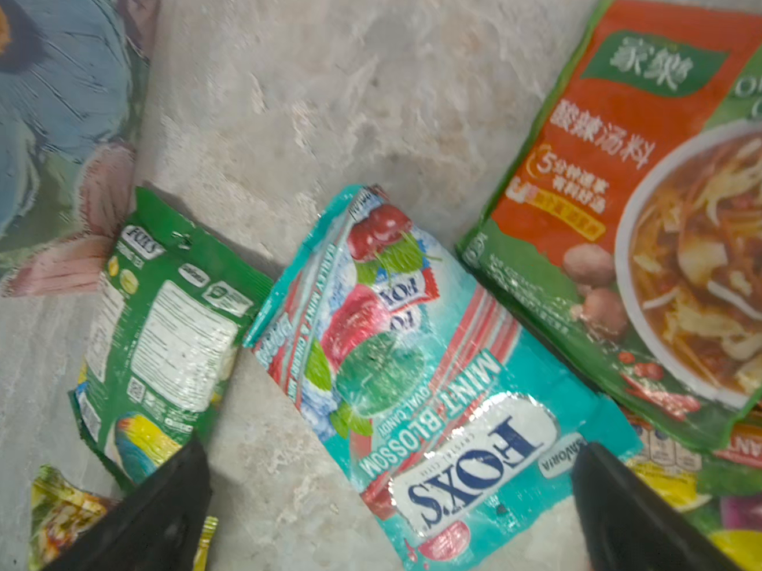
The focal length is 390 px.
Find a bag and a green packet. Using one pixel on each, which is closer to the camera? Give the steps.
Bag: pixel (451, 419), depth ≈ 17.1 cm
Green packet: pixel (181, 295), depth ≈ 23.1 cm
Depths: 17.1 < 23.1
Answer: bag
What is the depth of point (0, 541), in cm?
34.3
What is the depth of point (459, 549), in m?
0.19
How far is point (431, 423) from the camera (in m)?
0.17
